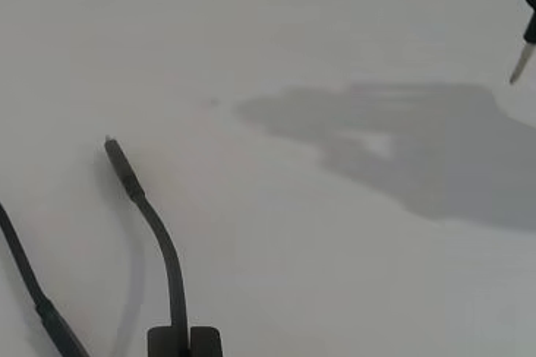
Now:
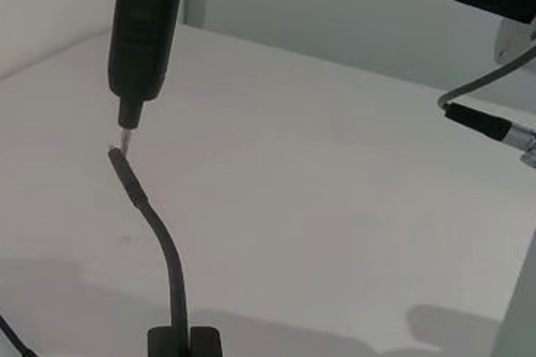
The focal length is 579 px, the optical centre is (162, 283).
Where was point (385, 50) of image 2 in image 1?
out of view
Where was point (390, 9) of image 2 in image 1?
out of view
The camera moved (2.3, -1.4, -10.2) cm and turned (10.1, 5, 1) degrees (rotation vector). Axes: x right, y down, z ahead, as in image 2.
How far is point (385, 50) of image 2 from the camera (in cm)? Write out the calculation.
Same point in image 1: out of view, so can't triangulate
Estimated depth ≈ 71.0 cm
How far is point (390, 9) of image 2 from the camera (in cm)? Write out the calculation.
Same point in image 1: out of view, so can't triangulate
Estimated depth ≈ 68.4 cm
